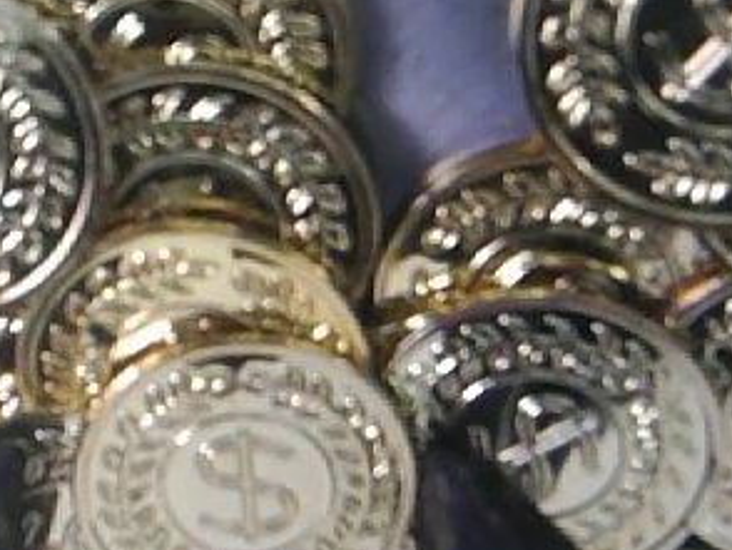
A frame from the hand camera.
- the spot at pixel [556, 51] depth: 0.11 metres.
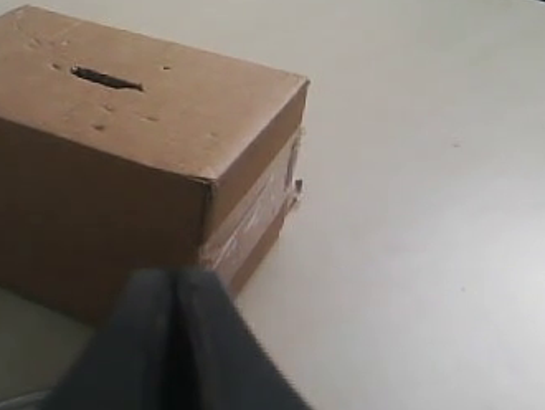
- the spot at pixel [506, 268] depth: 0.50 metres.
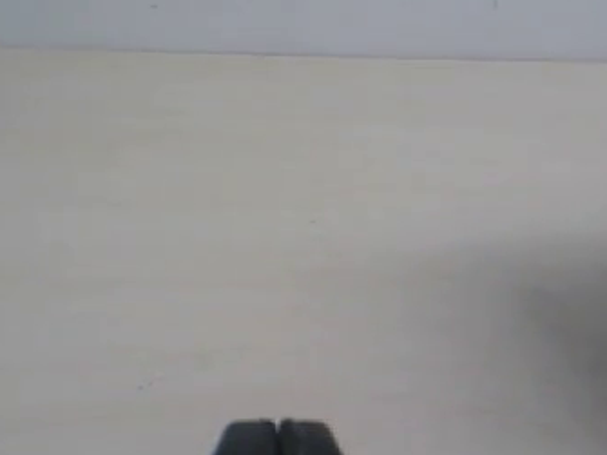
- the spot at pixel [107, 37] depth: 0.65 metres.
